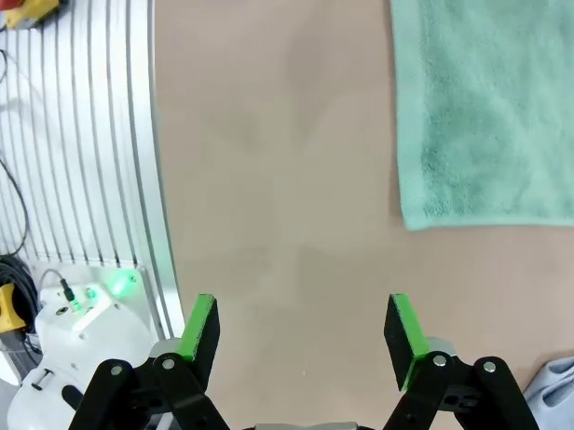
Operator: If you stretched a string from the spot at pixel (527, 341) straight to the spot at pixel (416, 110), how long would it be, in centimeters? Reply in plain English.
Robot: ~24.8 cm
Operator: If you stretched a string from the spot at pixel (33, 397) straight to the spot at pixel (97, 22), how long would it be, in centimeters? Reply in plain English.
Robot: ~45.0 cm
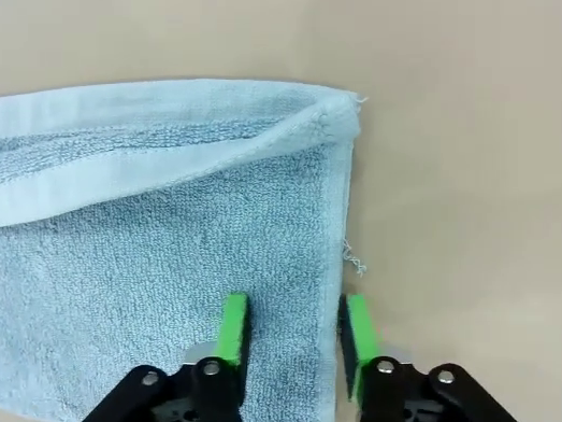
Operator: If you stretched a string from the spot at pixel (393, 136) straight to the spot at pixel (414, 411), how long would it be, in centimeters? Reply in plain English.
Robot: ~9.5 cm
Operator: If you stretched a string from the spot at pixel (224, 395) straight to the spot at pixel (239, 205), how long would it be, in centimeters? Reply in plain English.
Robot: ~7.3 cm
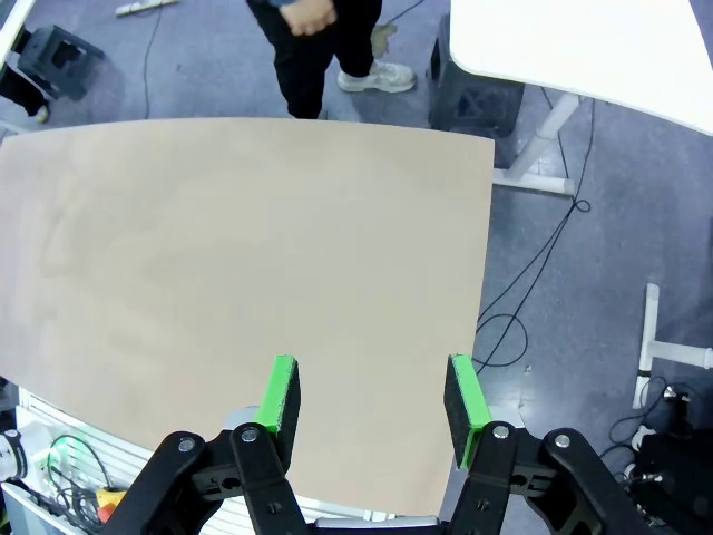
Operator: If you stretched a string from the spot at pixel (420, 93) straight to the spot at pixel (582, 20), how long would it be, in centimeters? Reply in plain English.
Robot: ~98.6 cm
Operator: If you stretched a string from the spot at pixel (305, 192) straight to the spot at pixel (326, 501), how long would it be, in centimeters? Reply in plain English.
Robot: ~48.8 cm
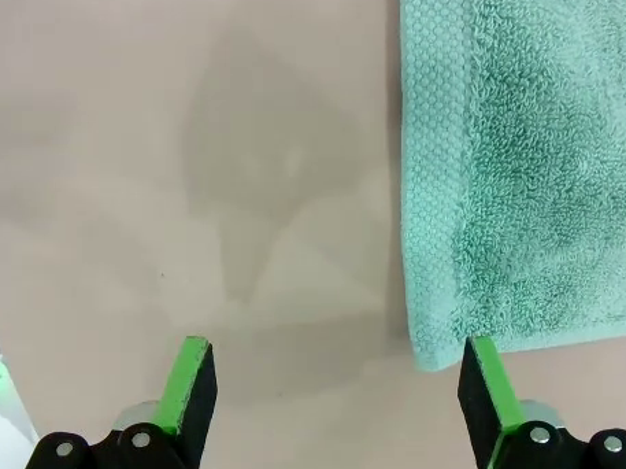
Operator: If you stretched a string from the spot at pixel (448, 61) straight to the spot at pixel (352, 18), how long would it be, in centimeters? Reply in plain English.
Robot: ~3.0 cm
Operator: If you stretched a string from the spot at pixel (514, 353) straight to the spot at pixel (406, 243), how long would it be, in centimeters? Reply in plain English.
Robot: ~6.7 cm
